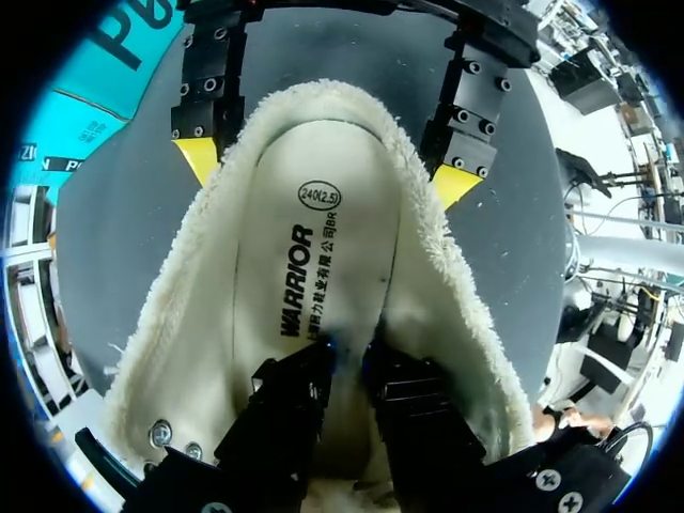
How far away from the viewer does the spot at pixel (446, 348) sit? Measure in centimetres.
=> The spot at pixel (446, 348) sits about 7.0 centimetres away.
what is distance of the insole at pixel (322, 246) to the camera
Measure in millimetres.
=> 97 millimetres, roughly.
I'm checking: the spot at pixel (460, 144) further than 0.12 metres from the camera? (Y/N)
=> N
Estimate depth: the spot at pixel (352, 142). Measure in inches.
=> About 3.5 inches.
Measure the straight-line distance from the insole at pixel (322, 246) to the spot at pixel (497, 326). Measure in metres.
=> My estimate is 0.121 metres.
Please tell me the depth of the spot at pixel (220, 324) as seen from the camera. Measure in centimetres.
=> Depth: 8.9 centimetres.
